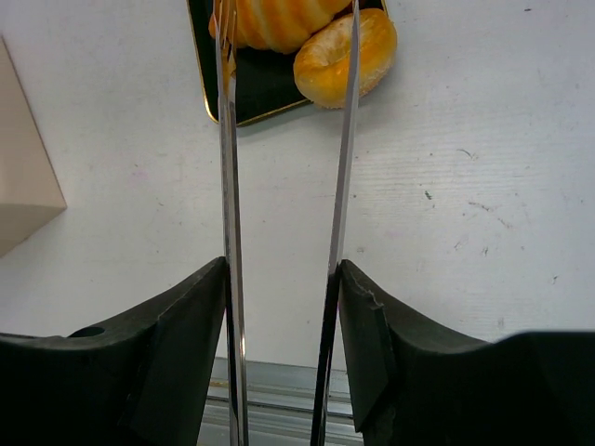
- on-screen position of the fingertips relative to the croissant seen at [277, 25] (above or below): Below
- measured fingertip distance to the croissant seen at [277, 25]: 23.7 centimeters
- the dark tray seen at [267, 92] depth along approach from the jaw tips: 24.5 centimeters
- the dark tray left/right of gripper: Left
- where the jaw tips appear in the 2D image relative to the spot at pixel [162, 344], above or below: Above
